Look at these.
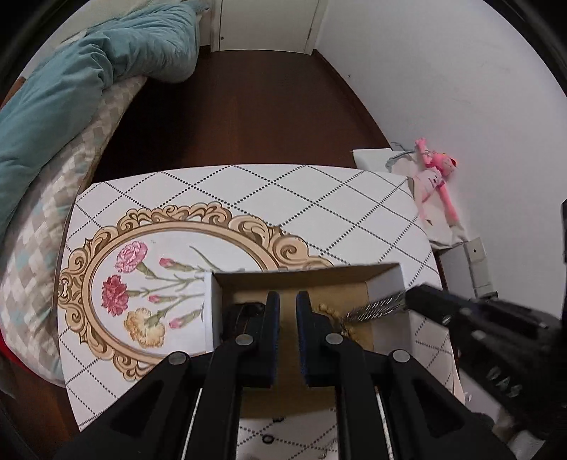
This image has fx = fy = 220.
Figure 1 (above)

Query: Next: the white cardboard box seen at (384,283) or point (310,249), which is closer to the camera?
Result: white cardboard box seen at (384,283)
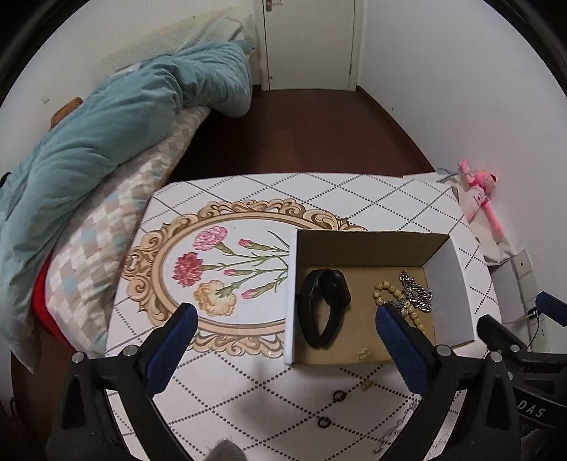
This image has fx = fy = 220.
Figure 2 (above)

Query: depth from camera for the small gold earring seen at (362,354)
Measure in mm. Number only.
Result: 193
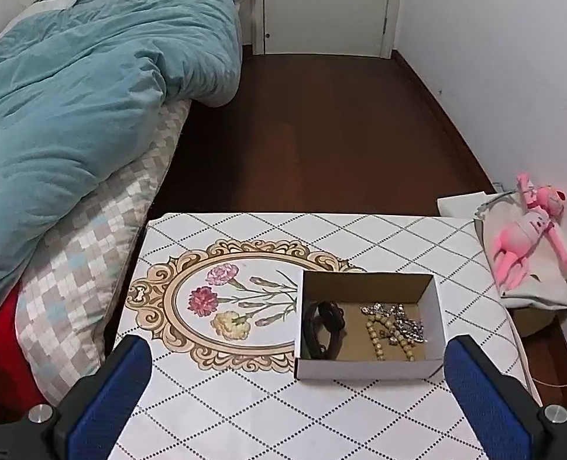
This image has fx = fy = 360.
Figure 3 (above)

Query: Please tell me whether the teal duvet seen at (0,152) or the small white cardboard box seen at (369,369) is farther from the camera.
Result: teal duvet
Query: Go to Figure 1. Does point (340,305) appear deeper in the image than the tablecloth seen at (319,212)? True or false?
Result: False
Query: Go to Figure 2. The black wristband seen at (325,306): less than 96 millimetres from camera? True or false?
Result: False
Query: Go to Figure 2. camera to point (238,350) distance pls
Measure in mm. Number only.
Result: 202
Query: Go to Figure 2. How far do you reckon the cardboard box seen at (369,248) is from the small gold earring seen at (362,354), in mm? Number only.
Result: 111
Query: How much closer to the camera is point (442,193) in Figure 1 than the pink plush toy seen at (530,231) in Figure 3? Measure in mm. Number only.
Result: 188
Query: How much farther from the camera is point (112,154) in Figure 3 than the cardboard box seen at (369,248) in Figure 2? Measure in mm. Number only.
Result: 349
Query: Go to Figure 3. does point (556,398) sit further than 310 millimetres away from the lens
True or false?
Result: True
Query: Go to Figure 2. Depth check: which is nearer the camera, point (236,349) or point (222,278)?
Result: point (236,349)
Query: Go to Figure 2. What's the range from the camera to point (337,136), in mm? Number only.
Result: 1191
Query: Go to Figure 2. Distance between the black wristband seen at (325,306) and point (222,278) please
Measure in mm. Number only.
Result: 121
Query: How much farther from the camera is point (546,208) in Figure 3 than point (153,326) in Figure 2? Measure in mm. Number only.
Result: 590
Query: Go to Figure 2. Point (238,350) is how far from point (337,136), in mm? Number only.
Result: 1291
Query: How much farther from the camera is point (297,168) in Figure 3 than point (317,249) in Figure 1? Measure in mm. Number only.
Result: 1114
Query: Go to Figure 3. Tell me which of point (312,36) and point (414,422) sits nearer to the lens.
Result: point (414,422)
